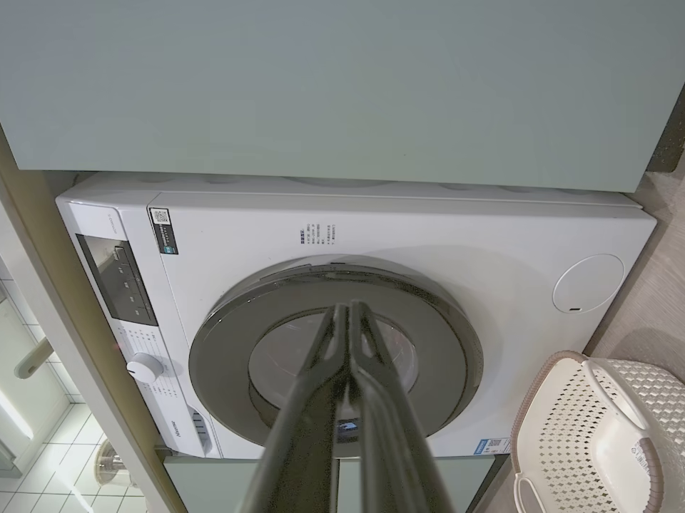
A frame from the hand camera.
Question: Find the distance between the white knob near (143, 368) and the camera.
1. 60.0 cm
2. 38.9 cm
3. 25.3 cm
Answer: 1

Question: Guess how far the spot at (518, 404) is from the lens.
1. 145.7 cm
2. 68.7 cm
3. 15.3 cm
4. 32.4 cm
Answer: 2

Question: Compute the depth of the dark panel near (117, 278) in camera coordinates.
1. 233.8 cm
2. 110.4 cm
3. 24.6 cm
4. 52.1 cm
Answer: 4

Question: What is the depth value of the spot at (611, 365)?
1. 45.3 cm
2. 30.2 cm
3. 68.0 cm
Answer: 1

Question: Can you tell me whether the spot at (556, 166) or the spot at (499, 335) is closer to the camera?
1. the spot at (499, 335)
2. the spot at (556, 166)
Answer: 2

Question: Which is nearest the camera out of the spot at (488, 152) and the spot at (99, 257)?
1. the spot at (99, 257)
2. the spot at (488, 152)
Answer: 2

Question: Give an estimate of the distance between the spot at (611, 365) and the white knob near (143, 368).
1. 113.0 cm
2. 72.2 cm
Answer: 2

